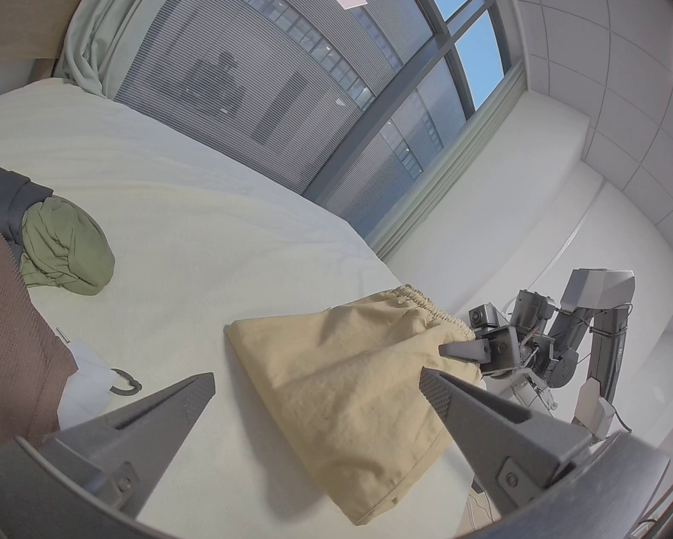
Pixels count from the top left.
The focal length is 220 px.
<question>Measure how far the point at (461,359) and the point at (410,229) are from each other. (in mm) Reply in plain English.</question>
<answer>The Euclidean distance from the point at (461,359) to the point at (410,229) measures 2029mm.</answer>
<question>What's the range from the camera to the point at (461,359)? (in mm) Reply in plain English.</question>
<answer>The point at (461,359) sits 219mm from the camera.</answer>
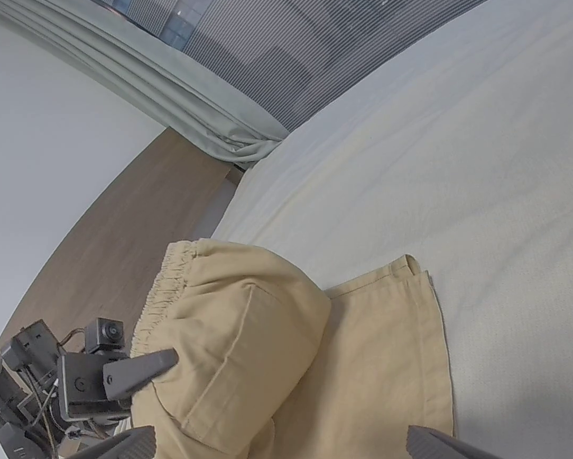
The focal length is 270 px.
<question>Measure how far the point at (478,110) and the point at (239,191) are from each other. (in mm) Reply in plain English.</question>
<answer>The Euclidean distance from the point at (478,110) to the point at (239,191) measures 1043mm.</answer>
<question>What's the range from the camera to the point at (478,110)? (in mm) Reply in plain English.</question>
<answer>The point at (478,110) sits 343mm from the camera.</answer>
